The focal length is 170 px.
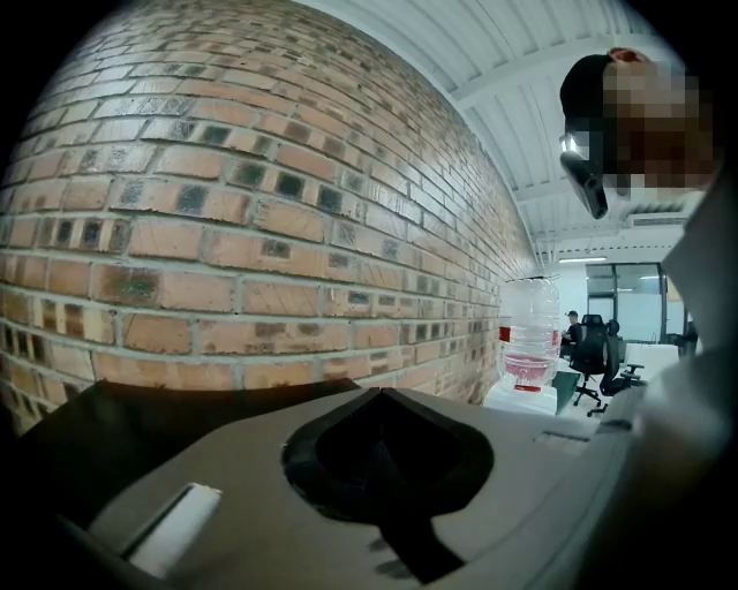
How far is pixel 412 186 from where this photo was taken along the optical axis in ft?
1.381

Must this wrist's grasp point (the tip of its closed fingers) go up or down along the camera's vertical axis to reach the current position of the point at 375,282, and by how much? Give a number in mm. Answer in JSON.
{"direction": "up", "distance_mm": 80}

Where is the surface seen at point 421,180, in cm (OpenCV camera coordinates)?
(13.8, -34.2, 44.7)

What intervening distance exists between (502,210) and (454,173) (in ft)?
2.684

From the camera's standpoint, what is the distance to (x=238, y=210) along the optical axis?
19.7 cm

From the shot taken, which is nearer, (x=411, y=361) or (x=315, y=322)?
(x=315, y=322)

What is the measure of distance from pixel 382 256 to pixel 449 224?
0.332 meters

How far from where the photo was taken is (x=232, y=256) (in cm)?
19.8

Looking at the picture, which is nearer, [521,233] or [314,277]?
[314,277]

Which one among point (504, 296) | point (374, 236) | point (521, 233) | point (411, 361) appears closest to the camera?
point (374, 236)

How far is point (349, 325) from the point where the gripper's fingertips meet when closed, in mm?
208

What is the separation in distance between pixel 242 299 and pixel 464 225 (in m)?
0.721

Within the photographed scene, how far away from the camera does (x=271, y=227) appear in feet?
0.749

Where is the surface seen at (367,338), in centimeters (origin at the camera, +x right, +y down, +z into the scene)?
(-1.4, 8.3, 33.5)

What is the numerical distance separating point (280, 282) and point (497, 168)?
1.959 m

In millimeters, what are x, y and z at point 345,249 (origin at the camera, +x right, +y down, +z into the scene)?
(-52, -84, 305)

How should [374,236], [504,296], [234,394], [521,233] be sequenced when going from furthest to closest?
[521,233] → [504,296] → [374,236] → [234,394]

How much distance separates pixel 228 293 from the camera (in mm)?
196

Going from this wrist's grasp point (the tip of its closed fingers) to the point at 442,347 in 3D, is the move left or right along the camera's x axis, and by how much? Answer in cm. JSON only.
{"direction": "right", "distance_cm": 20.0}

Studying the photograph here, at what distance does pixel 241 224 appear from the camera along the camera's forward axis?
0.202 meters

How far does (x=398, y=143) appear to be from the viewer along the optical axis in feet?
1.293

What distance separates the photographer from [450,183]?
1.830 ft

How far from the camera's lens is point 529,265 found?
7.039 feet

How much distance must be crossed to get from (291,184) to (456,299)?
21.57 inches

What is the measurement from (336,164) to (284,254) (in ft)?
0.685

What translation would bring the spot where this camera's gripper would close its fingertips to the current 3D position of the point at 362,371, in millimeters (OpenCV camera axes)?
(-31, 97, 218)
